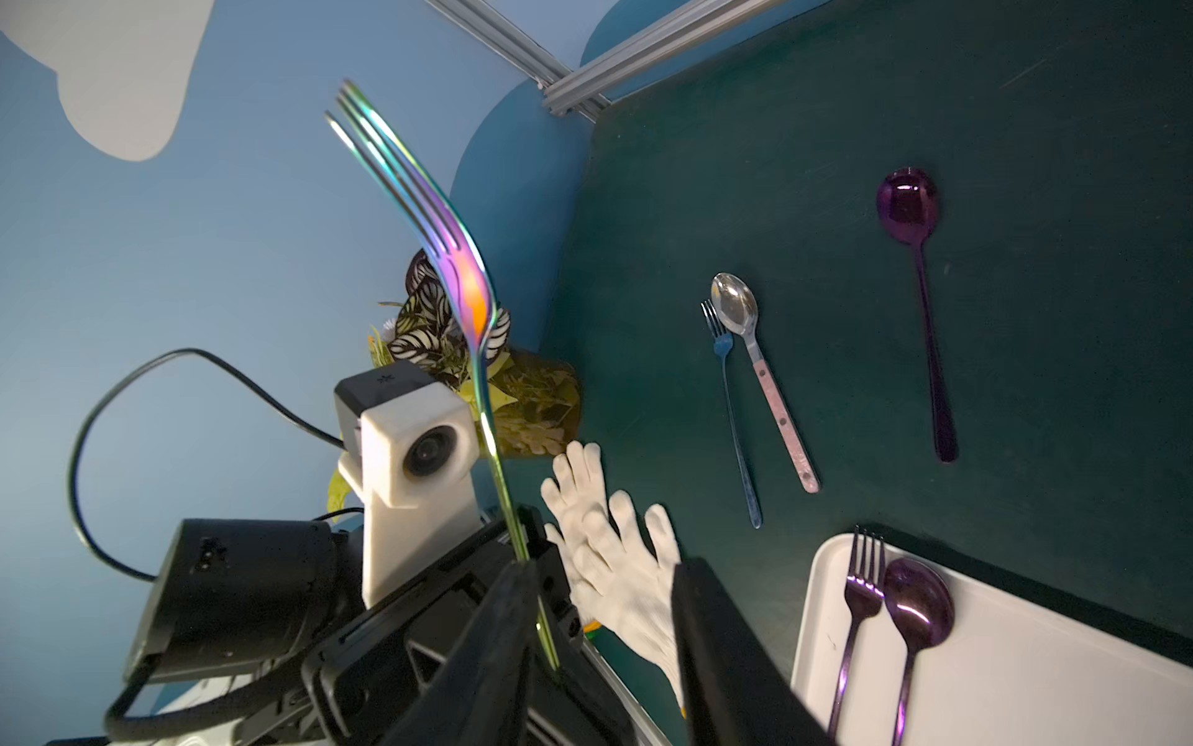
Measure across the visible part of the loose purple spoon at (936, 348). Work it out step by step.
Actual size ≈ 20.6 cm
Opposite edges: (901, 169), (958, 454)
Size in the image = √((958 - 901)² + (454 - 169)²) = 291 px
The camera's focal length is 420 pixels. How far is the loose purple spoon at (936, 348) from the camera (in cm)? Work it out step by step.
Depth = focal length × actual size / size in the image = 420 × 20.6 / 291 = 29.7 cm
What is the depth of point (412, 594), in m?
0.148
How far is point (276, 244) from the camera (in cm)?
53.7
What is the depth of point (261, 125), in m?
0.508
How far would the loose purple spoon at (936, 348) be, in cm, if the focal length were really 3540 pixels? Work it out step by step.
Depth = focal length × actual size / size in the image = 3540 × 20.6 / 291 = 250.6 cm
